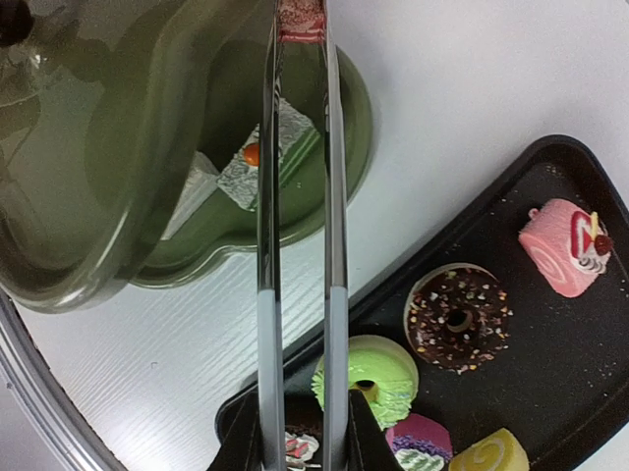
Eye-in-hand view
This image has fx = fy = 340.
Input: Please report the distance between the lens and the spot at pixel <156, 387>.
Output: around 0.262 m
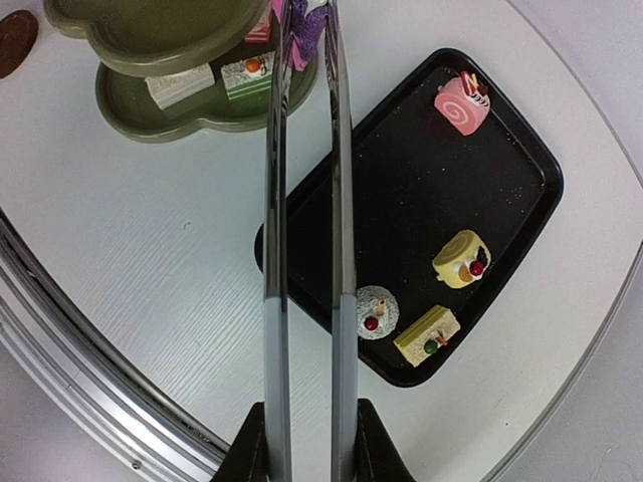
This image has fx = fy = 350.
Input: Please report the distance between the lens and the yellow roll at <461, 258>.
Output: around 0.319 m
